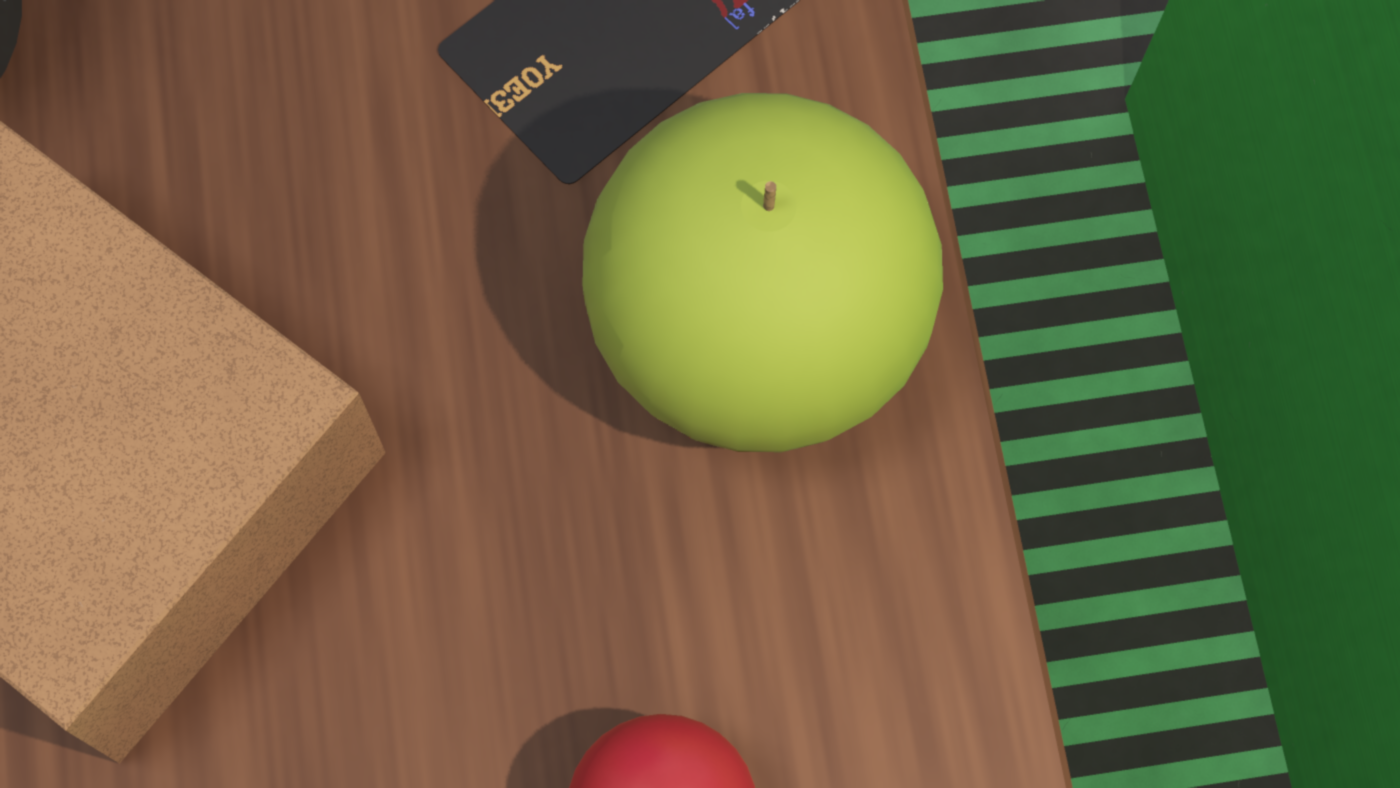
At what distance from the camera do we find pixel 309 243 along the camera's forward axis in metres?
0.54

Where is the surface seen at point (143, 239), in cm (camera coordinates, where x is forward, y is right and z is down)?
(48.4, -12.9, -3.6)

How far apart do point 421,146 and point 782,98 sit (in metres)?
0.11

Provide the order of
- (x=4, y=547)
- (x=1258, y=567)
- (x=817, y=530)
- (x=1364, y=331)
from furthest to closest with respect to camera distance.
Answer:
(x=1258, y=567) > (x=1364, y=331) > (x=817, y=530) > (x=4, y=547)

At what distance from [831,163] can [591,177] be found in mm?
99

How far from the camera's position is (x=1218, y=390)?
1.27 meters

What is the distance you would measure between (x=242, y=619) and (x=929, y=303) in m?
0.18

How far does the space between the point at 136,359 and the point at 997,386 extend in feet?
2.95

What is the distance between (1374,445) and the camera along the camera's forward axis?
1.03m

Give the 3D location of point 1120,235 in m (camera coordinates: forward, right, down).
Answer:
(1.350, 0.271, -0.102)

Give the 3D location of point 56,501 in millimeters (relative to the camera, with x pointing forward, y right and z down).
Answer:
(464, -142, 24)

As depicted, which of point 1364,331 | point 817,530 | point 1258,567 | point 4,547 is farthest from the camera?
point 1258,567

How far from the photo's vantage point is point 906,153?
545 millimetres

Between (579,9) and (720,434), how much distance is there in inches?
5.60

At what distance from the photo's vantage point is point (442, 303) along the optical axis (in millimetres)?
530

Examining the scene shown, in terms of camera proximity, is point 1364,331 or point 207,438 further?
point 1364,331

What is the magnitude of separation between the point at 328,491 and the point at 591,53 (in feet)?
0.46

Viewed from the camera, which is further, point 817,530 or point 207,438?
point 817,530

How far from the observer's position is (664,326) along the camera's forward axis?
0.46 metres

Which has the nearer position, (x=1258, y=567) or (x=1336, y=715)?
(x=1336, y=715)

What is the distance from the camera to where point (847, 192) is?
45.9cm

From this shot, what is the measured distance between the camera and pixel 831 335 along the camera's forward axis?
45.6 centimetres

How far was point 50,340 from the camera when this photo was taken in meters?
0.48
